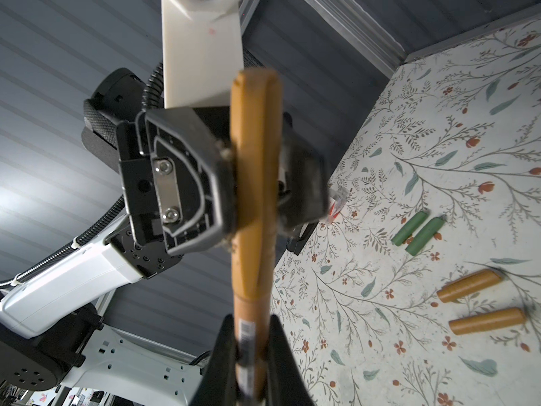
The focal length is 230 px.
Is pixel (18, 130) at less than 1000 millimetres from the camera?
yep
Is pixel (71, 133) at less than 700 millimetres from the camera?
yep
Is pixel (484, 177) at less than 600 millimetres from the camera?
yep
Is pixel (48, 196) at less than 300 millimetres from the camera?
nope
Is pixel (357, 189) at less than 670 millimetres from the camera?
yep
